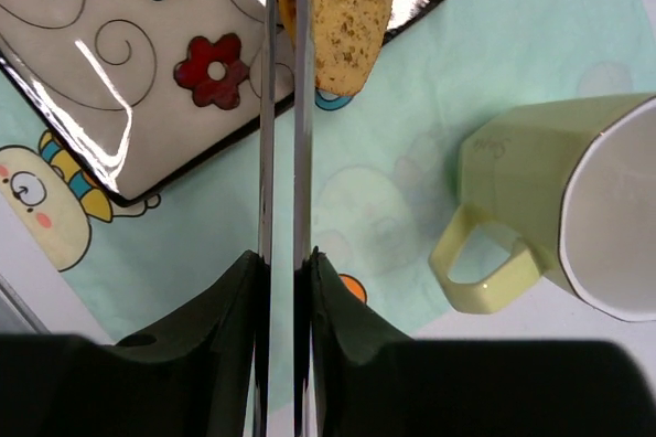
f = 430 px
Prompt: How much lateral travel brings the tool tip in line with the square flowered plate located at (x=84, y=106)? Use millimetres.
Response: left: 105 millimetres

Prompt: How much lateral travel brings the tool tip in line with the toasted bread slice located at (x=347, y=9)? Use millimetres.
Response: right: 25 millimetres

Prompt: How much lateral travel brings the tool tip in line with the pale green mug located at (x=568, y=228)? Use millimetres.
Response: right: 99 millimetres

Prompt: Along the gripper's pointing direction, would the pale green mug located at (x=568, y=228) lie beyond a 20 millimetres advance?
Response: no

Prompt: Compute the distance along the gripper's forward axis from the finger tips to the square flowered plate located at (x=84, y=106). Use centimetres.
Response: roughly 9.6 centimetres

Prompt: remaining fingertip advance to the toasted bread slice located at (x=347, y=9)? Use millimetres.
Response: roughly 105 millimetres

